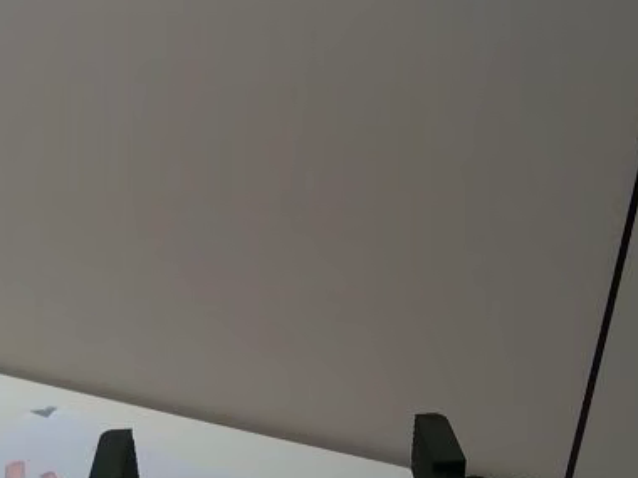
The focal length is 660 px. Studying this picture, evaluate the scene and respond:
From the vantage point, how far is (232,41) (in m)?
0.456

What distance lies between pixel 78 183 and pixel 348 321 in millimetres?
234

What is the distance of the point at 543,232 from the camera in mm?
436

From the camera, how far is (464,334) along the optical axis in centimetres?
46.1

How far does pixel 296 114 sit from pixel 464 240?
0.463ft

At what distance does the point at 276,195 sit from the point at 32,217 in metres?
0.207

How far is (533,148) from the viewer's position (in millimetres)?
428

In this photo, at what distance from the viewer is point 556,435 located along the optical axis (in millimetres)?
460

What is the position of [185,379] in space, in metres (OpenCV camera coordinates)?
(-0.107, 0.113, 0.518)

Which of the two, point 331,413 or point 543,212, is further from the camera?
point 331,413

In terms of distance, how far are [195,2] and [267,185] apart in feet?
0.441

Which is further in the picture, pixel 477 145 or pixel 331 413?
pixel 331 413

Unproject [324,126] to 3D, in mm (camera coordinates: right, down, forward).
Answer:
(3, -76, 454)

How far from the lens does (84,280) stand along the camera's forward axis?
1.702ft

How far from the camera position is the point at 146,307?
20.14 inches

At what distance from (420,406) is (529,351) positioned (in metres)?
0.086

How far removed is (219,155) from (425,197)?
148 millimetres

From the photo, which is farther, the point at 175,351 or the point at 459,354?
the point at 175,351

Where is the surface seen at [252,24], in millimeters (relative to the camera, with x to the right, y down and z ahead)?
(-45, -145, 450)

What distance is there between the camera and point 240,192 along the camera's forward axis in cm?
47.6

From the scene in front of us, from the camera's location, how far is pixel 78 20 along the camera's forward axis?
473 mm
